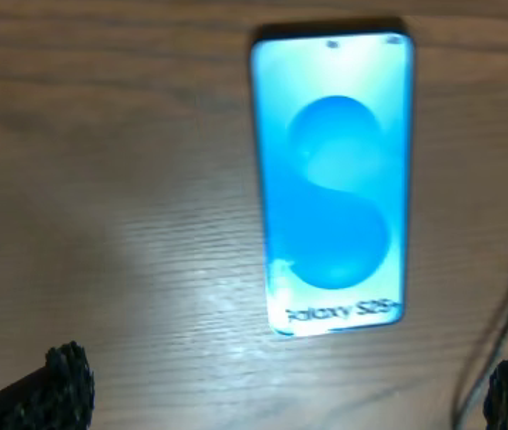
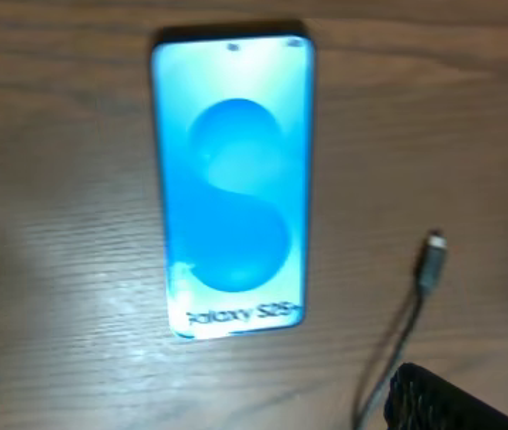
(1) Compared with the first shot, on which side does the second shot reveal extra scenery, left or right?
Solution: right
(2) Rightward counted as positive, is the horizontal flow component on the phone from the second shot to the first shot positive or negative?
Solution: positive
